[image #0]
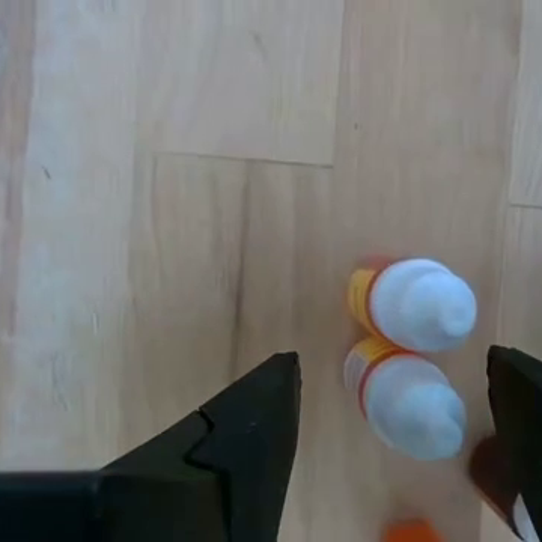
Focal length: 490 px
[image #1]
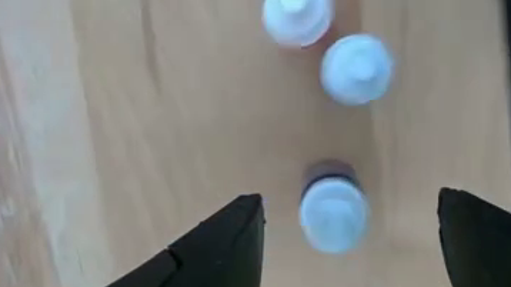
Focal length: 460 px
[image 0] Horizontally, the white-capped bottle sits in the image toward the right.
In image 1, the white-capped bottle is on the right.
